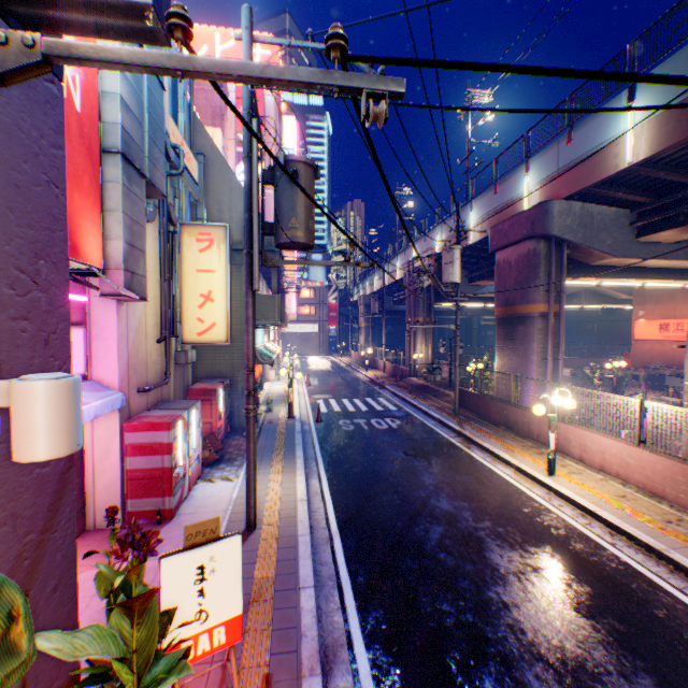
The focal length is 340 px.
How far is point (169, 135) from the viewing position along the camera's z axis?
8.51 metres

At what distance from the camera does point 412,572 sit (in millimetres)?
5914

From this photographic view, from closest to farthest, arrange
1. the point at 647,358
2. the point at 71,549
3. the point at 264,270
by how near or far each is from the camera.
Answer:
the point at 71,549 < the point at 264,270 < the point at 647,358

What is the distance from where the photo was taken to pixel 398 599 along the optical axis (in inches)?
209

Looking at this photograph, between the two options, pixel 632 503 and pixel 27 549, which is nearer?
pixel 27 549

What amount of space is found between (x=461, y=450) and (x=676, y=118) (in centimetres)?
1168

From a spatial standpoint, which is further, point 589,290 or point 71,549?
point 589,290

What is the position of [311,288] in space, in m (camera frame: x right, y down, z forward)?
(-5.75, -9.71, 60.31)

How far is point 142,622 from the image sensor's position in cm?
263

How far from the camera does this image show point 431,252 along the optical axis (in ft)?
89.0

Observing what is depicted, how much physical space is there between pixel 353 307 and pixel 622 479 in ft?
223

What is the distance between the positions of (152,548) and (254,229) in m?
5.45

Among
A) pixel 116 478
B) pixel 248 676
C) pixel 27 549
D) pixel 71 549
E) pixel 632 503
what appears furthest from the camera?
pixel 632 503

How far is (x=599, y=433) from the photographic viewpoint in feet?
32.3

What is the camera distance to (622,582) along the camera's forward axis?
5.70 meters

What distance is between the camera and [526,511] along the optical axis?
7941mm

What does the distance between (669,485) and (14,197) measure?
11.8 metres

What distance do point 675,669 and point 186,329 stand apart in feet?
36.1

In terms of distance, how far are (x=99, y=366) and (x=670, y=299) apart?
113 feet

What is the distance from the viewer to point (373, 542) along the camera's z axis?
6758 mm

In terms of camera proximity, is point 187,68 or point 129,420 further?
point 129,420

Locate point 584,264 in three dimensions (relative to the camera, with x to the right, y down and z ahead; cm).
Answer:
(1104, -363, 1580)

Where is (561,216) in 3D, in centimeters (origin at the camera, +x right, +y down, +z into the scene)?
(884, -518, 1398)
